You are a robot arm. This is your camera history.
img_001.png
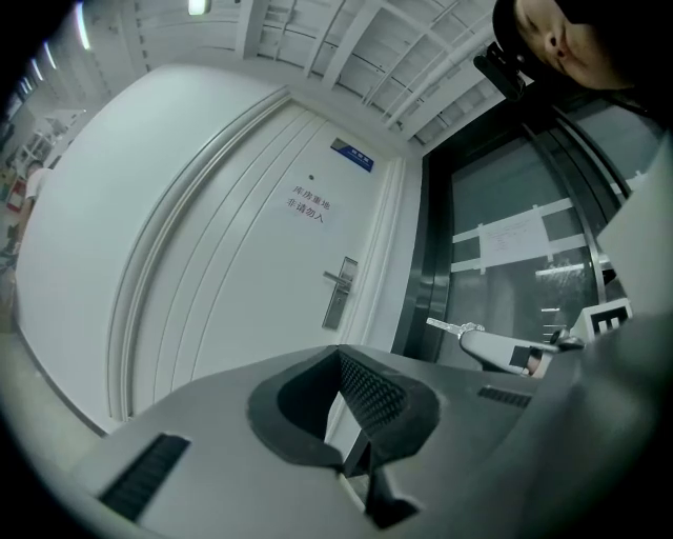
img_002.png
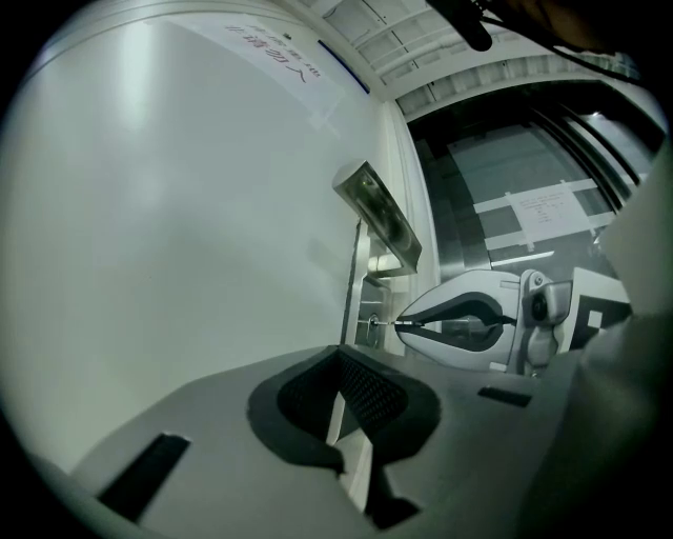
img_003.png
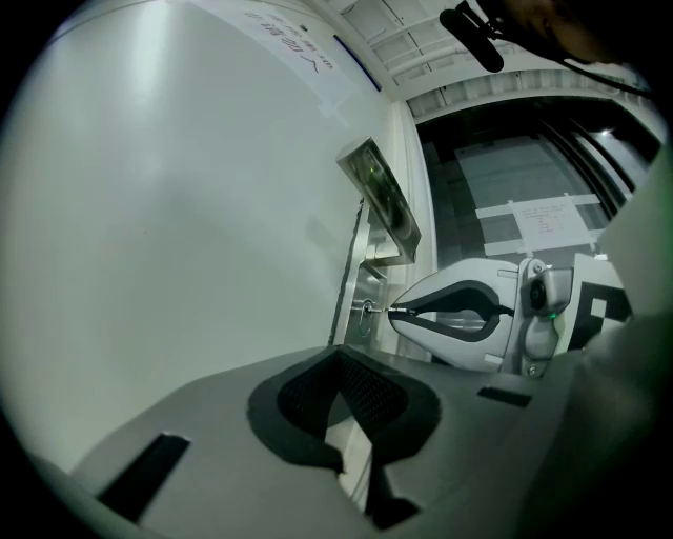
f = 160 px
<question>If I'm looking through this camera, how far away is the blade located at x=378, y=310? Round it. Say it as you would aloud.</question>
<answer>Eighteen centimetres</answer>
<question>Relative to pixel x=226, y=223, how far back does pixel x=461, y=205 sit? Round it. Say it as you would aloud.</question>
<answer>Fifty centimetres</answer>
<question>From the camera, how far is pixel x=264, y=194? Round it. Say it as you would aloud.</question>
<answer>Ten centimetres</answer>
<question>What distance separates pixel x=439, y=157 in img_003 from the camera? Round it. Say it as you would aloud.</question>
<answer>Seventy-three centimetres</answer>
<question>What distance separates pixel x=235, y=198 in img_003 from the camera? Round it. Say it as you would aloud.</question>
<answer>Nine centimetres</answer>
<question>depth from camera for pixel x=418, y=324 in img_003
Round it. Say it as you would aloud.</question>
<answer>Twelve centimetres</answer>
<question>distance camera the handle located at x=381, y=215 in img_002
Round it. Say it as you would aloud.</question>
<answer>Ten centimetres</answer>
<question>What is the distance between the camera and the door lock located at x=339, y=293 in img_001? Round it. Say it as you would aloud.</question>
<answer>Seventy centimetres</answer>
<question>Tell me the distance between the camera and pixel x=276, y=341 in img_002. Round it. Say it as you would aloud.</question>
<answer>Ten centimetres</answer>
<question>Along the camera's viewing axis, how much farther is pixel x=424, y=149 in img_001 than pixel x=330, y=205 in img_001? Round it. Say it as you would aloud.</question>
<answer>Forty-six centimetres</answer>
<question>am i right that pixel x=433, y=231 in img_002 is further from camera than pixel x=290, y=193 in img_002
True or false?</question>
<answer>True</answer>
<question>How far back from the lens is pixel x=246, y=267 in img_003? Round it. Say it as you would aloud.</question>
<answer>Nine centimetres</answer>
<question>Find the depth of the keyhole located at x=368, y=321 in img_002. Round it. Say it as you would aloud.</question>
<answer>Sixteen centimetres</answer>
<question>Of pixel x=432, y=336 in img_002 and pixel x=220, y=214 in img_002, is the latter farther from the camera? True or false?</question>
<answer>False</answer>
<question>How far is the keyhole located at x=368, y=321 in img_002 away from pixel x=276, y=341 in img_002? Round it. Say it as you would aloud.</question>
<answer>Nine centimetres</answer>
